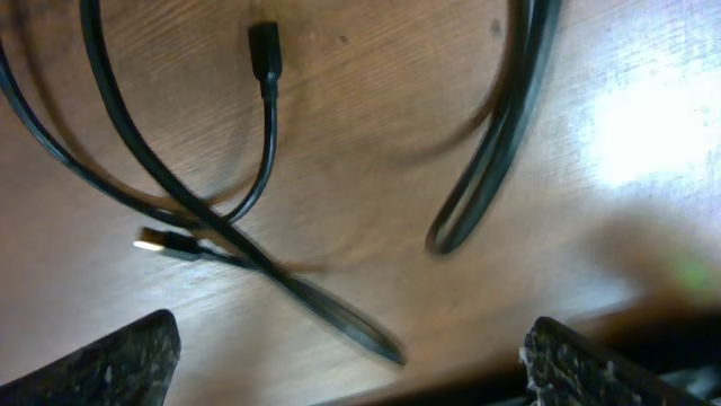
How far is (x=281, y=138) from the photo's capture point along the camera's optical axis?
0.177 metres

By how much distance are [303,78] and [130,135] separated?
0.298ft

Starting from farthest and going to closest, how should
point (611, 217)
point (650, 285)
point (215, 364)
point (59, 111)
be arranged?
point (215, 364), point (650, 285), point (611, 217), point (59, 111)

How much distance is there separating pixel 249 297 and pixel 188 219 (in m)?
0.065

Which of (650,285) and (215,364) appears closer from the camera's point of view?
(650,285)

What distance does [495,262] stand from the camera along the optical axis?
21.3 centimetres

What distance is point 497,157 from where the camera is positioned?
179 mm

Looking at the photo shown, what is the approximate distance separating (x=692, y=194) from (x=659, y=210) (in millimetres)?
16

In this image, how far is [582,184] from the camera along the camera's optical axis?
0.607 ft

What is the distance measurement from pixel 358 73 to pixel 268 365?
22.1 cm

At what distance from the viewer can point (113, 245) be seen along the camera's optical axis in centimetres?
21.6

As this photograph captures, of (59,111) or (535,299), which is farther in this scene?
(535,299)

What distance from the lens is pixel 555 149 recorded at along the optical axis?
176 millimetres

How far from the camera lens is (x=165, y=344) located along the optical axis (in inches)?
3.46

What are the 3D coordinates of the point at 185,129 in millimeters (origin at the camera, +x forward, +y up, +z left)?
(176, 36, 86)

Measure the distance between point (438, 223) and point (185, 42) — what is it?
0.149 m

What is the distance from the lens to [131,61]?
160 mm

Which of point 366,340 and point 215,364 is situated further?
point 215,364

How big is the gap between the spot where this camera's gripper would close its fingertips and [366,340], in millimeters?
168

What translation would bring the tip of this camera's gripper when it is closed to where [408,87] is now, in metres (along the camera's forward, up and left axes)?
(0.067, 0.085, -0.022)

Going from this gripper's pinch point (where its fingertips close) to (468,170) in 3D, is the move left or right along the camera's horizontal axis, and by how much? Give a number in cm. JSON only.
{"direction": "right", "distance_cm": 5.4}

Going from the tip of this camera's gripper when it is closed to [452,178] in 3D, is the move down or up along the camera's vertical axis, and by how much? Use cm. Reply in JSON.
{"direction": "up", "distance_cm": 4.6}

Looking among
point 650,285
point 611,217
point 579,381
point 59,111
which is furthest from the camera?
point 650,285

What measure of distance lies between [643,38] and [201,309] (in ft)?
0.915

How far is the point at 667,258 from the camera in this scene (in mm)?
208

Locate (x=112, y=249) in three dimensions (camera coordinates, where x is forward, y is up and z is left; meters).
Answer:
(0.218, -0.028, 0.150)

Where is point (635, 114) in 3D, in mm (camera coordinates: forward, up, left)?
(165, 41, -125)
